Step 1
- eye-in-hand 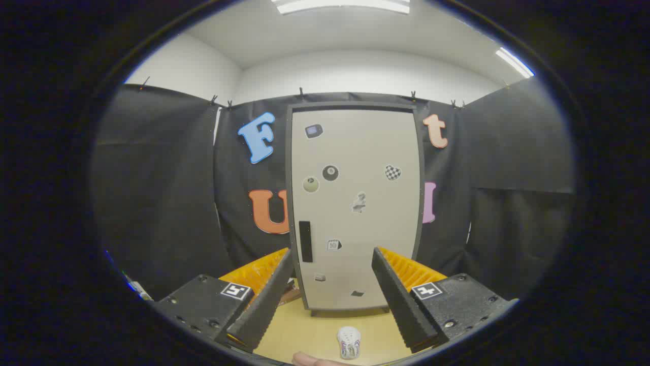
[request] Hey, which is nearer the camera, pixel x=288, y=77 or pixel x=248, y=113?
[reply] Pixel x=248, y=113.
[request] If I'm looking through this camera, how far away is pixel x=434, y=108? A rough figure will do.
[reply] 92 centimetres.
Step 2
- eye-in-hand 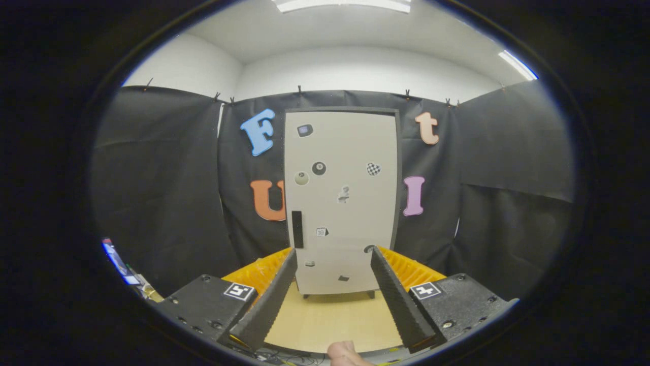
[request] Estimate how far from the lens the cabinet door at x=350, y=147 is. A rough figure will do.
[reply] 48 centimetres.
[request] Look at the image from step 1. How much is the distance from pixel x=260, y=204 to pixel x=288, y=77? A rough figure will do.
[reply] 127 centimetres.
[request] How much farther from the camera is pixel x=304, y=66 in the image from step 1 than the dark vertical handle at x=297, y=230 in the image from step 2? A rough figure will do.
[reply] 62 centimetres.
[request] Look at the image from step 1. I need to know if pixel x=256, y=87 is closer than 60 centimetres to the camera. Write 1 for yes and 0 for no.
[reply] 0
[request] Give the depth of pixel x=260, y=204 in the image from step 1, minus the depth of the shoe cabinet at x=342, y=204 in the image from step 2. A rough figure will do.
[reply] 47 centimetres.
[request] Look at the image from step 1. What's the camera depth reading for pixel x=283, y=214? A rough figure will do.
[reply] 97 centimetres.
